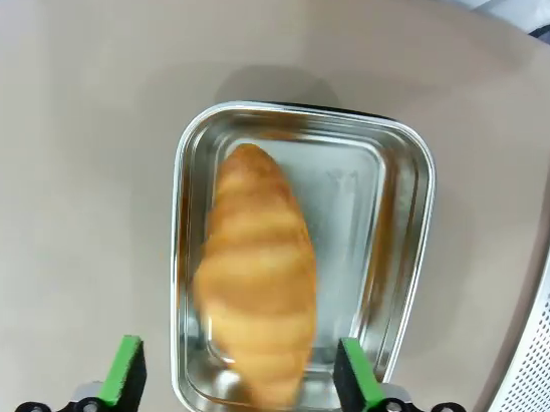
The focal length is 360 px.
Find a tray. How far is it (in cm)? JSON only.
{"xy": [358, 168], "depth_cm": 20.9}
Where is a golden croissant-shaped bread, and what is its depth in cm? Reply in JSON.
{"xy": [254, 284], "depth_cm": 15.6}
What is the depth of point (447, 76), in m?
0.189
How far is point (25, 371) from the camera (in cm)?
29.8
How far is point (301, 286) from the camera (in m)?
0.160
